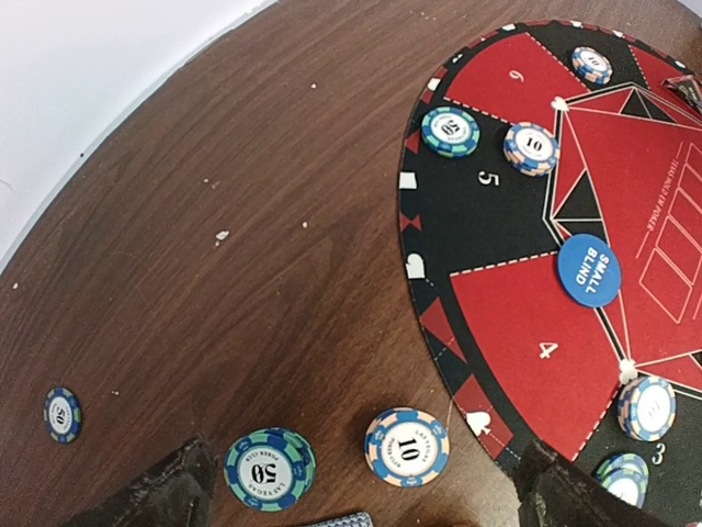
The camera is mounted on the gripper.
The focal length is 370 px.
Point (476,215) is at a depth of 22.0 cm.
Point (286,222) and point (652,333) are 25.2 cm apart.
From the lens, point (652,333) is about 19.0 cm away.
